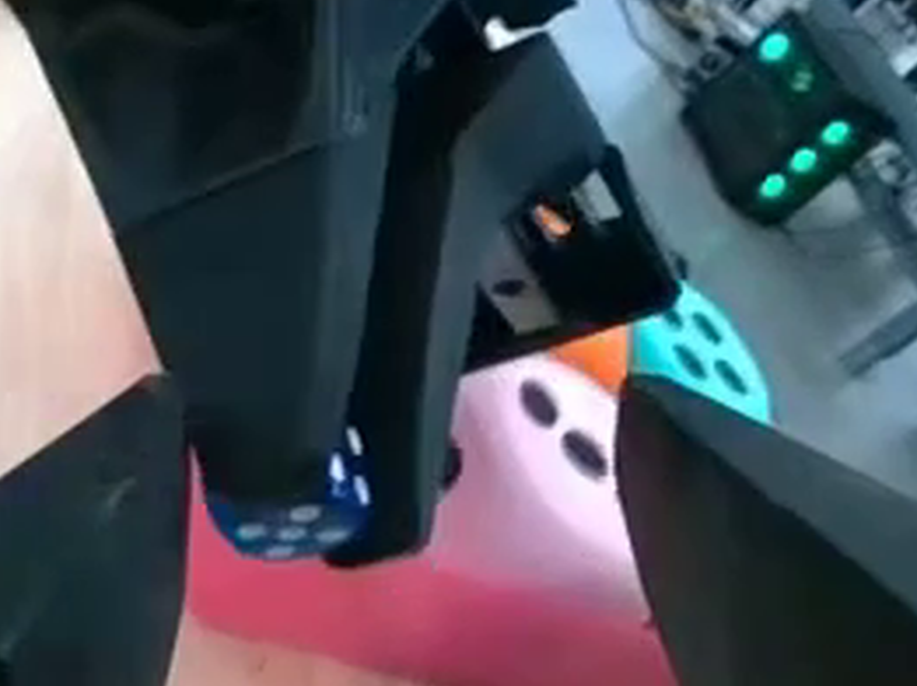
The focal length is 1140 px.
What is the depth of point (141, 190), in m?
0.143
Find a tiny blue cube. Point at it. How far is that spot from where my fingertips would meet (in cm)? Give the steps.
Where the fingertips would meet: at (424, 421), depth ≈ 10.9 cm
Tiny blue cube: at (274, 533), depth ≈ 12.4 cm
Forward = object depth - fingertip depth = 12.4 - 10.9 = 1.5 cm
Right of the fingertips ≈ -1.5 cm
Down from the fingertips ≈ 1.5 cm
Distance = √(forward² + right² + down²) = √(1.5² + (-1.5)² + 1.5²) = 2.6 cm
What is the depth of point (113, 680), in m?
0.078
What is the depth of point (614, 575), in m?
0.337
